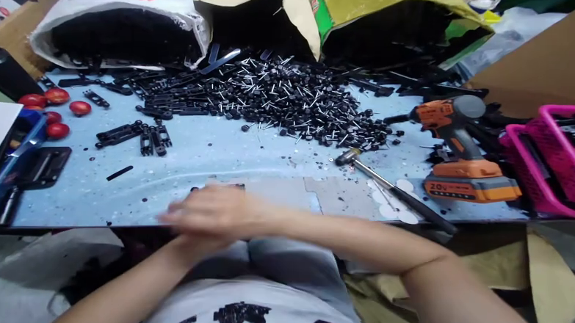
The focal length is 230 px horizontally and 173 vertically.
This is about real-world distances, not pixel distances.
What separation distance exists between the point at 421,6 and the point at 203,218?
2.789ft

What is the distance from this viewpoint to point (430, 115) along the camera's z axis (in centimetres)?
50.6

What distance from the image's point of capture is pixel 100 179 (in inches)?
16.40

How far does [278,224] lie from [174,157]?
1.023 ft

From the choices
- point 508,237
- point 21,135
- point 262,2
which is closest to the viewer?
point 21,135

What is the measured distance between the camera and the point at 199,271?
0.44 metres

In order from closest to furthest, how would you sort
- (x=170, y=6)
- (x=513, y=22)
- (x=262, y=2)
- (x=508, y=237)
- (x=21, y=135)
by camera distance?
(x=21, y=135), (x=170, y=6), (x=262, y=2), (x=508, y=237), (x=513, y=22)

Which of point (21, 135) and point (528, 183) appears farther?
point (528, 183)

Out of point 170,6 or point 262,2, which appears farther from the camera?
point 262,2

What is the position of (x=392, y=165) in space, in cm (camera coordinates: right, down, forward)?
(22.9, 0.5, 59.5)

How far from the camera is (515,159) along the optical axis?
2.115 ft

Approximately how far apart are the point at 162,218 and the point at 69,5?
0.66 metres

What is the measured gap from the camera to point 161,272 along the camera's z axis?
0.32m

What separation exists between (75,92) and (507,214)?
3.455ft

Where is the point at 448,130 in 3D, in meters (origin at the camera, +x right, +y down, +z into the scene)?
(0.302, -0.086, 0.508)

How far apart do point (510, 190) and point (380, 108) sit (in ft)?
1.10

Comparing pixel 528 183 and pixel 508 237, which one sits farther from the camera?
pixel 508 237

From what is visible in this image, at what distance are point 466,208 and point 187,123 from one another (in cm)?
64.3

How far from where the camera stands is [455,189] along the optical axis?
509mm

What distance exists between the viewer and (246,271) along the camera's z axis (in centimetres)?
47.1

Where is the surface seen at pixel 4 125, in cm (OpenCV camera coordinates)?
(-49.2, -7.6, 31.5)

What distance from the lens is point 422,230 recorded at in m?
0.92

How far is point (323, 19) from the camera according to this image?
0.60 meters
